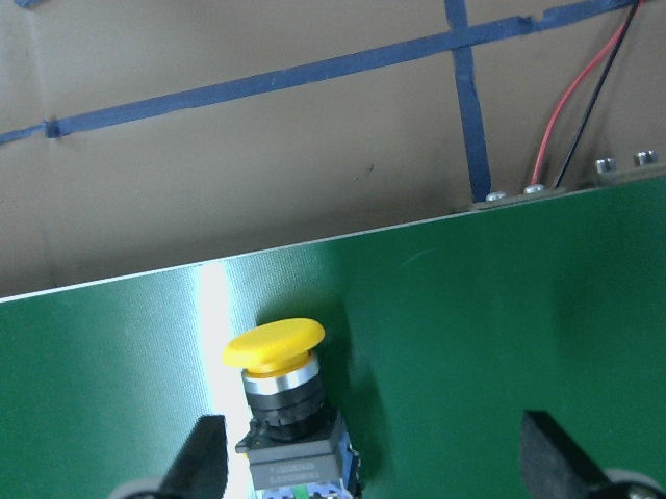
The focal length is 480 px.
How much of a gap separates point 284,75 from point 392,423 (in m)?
0.185

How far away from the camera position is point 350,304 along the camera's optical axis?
7.64 inches

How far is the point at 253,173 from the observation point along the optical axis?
26.8 cm

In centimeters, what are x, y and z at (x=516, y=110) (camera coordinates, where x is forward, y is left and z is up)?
(24.5, -9.2, 7.0)

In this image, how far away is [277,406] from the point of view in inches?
6.92

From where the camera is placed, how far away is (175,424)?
0.209 metres

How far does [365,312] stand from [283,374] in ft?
0.135

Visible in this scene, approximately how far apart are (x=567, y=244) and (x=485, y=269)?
31 millimetres

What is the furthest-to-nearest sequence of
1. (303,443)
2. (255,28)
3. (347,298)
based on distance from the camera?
1. (255,28)
2. (347,298)
3. (303,443)

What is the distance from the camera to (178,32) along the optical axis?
27.0 cm

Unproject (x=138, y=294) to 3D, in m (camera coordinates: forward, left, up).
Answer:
(0.207, 0.084, -0.019)

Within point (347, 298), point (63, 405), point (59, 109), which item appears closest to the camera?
point (347, 298)

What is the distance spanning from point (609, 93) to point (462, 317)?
0.471 feet

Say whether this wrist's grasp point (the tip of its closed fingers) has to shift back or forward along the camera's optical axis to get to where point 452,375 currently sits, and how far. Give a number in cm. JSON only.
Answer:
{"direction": "forward", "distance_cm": 3.0}

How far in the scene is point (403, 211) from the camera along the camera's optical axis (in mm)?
257

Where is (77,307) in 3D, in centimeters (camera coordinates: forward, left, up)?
(21.2, 11.3, -2.5)

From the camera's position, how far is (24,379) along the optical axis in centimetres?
22.0

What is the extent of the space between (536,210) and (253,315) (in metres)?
0.118

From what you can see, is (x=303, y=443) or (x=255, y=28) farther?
(x=255, y=28)

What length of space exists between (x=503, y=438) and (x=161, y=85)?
24.8 centimetres

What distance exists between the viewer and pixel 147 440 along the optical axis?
0.212 m

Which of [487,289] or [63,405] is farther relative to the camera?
[63,405]

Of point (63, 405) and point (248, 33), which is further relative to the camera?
point (248, 33)

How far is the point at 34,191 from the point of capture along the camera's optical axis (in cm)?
28.9

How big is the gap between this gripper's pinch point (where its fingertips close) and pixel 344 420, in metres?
0.041

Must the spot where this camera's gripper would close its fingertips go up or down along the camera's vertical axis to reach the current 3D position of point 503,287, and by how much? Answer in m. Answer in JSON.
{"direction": "up", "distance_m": 0.043}

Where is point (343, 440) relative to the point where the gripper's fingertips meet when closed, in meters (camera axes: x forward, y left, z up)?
(0.029, 0.008, -0.017)
